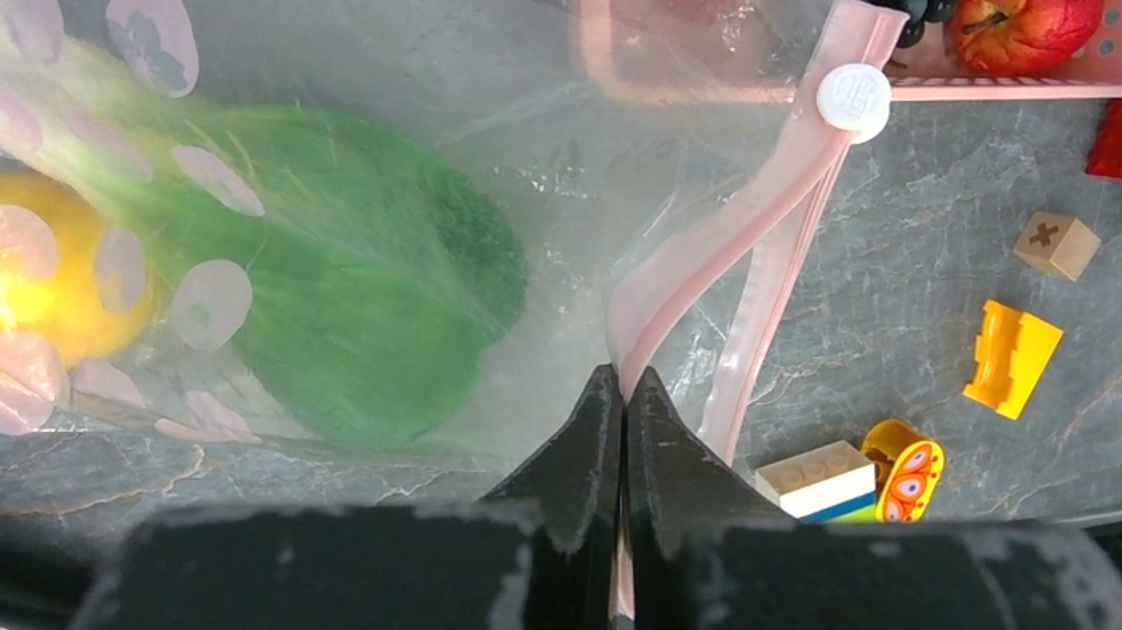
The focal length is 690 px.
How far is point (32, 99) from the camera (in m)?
0.255
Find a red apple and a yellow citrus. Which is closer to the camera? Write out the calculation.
Red apple: pixel (1031, 2), depth ≈ 32.2 cm
Yellow citrus: pixel (48, 274), depth ≈ 25.7 cm
Depths: 25.7 < 32.2
Closer to the camera: yellow citrus
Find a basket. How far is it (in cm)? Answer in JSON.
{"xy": [1121, 66], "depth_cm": 34.2}
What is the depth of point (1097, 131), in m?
0.436
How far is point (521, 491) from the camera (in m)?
0.083
